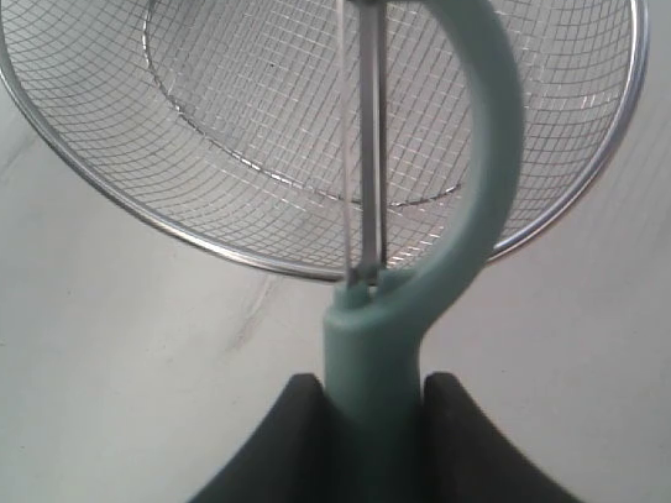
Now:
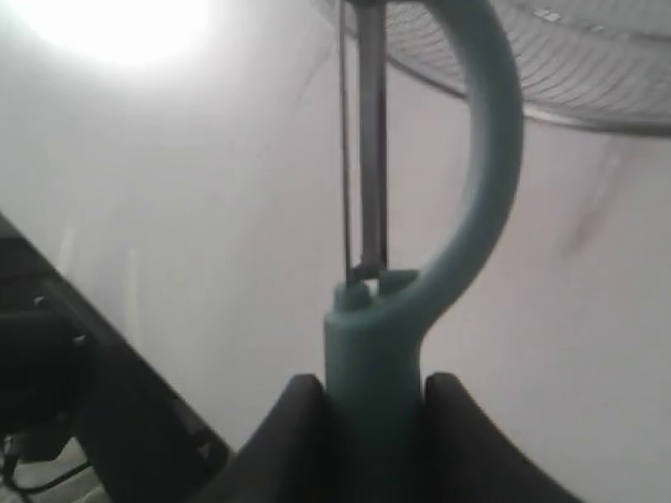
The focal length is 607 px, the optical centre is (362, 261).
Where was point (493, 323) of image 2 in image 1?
[160, 409]
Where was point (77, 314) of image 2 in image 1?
out of view
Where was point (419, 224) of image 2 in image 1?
[98, 316]
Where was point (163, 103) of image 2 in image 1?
out of view
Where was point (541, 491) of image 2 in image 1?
on the gripper
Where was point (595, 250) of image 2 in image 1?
[243, 346]
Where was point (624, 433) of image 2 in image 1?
hidden
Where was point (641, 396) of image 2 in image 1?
hidden
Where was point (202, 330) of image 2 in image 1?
out of view
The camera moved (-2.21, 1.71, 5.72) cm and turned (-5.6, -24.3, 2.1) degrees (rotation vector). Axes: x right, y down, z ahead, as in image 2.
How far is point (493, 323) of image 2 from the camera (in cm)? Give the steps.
Same point in image 1: (160, 409)
Lens distortion: small
With the camera's turn undone = (160, 409) rotated by (5.6, 24.3, -2.1) degrees = (430, 344)
Disparity in x = 430 − 493 = -63 px
Pixels from centre = 430 − 362 = 68 px
Depth = (focal length × move right − pixels from centre × move ahead) ÷ disparity = (607 × (-2.21) − 68 × 5.72) ÷ (-63) = (-1341.47 − 388.96) ÷ (-63) = -1730.43 ÷ (-63) = 27.5 cm
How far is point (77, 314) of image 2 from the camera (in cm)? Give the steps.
Same point in image 1: out of view, so can't triangulate
Estimated depth ≈ 48.7 cm
